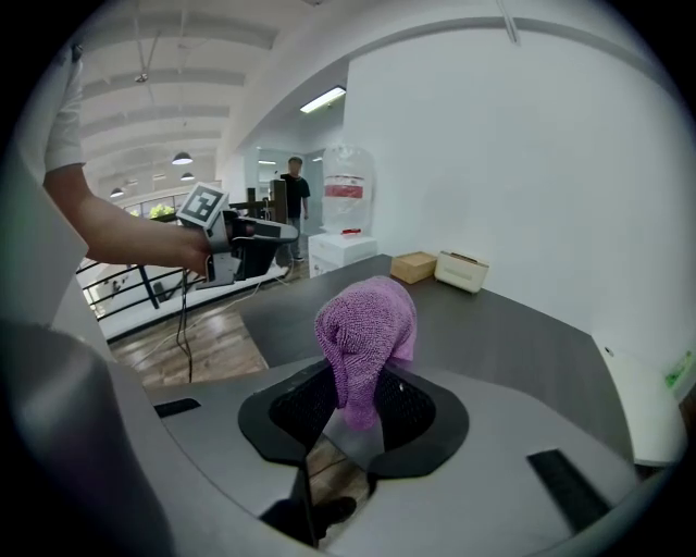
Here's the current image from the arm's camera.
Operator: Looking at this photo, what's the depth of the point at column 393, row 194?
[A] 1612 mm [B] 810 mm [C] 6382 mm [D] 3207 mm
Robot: [B]
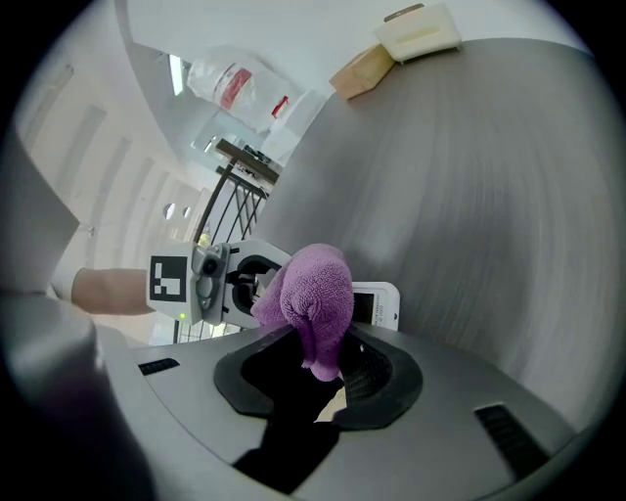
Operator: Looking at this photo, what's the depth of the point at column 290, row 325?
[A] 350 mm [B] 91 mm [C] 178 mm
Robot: [B]
